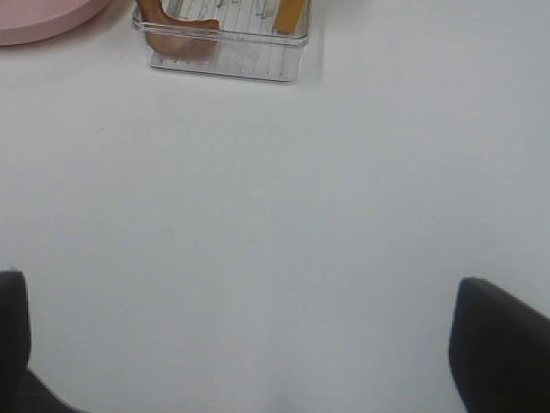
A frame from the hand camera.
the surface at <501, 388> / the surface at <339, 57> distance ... 38.7 centimeters.
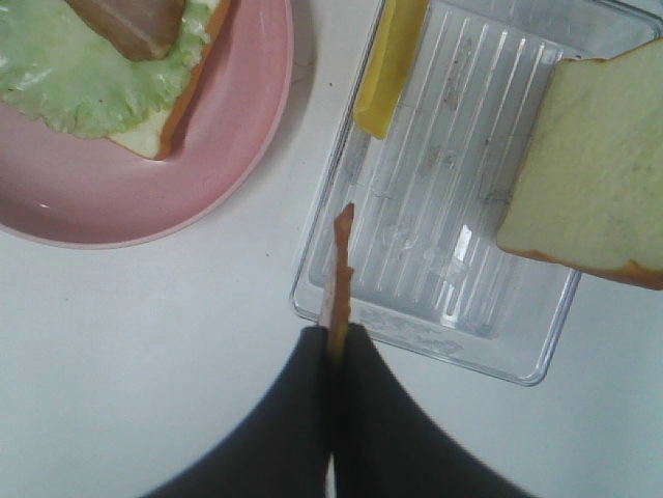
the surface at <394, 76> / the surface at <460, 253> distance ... 10.7 centimeters.
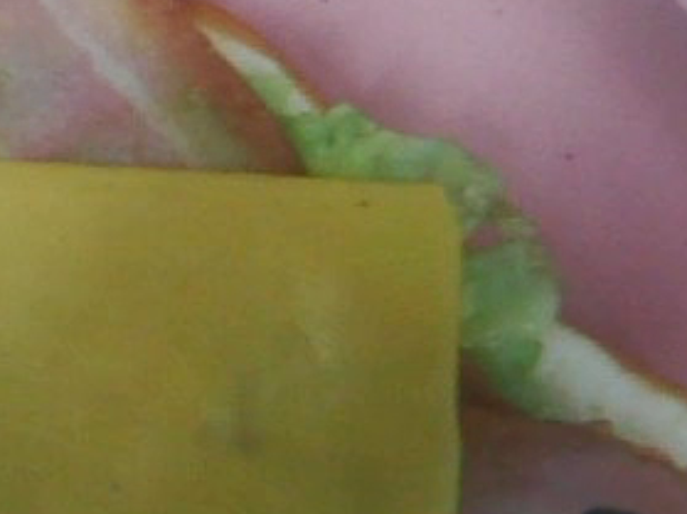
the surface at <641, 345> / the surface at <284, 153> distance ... 6.4 centimeters.
